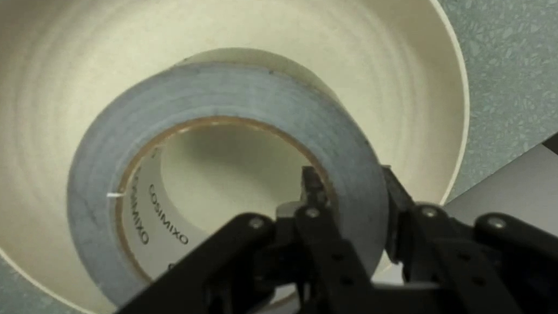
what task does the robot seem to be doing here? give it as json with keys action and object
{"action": "picking up or placing", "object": "roll of tape"}

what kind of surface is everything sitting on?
a speckled grey-green countertop

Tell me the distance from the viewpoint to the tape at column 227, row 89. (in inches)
5.2

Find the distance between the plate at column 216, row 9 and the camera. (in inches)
7.5

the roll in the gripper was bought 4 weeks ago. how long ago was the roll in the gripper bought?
it was bought 4 weeks ago.

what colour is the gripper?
the gripper is black.

